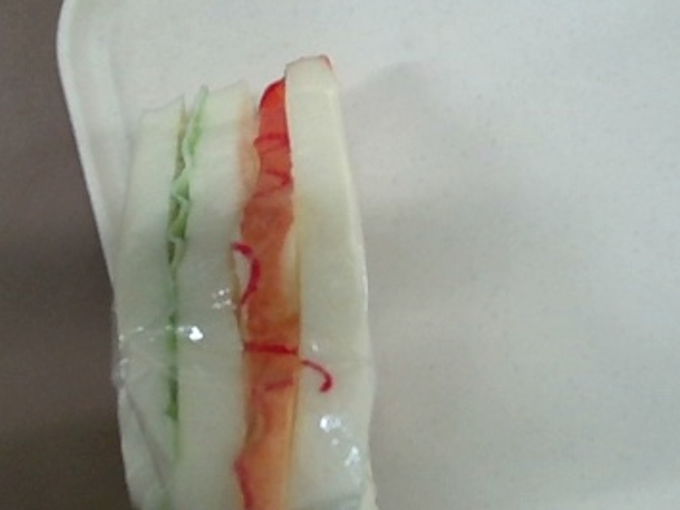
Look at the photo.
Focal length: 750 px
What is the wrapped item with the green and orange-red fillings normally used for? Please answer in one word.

Eating

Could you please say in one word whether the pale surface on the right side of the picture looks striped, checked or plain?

Plain

What is the distance between the camera and the spot at pixel (x=623, y=451)? Give it in centimetres.

About 21.8 centimeters.

What's the depth of the spot at pixel (x=426, y=234) in this frame? Give it in centimetres.

About 20.9 centimeters.

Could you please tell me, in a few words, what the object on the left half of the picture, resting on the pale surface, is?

A plastic-wrapped sandwich

